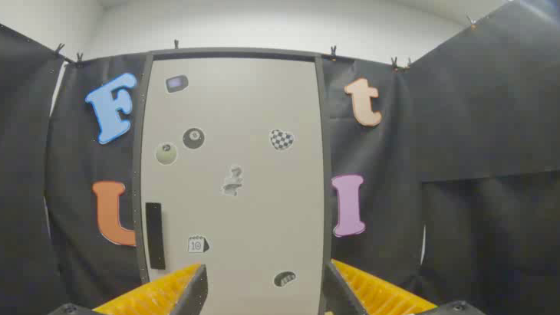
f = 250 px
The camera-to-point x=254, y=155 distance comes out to 44.8 cm.
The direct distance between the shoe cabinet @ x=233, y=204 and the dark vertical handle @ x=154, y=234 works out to 16.4 cm.
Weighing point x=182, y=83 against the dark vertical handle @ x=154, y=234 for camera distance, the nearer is the dark vertical handle @ x=154, y=234.
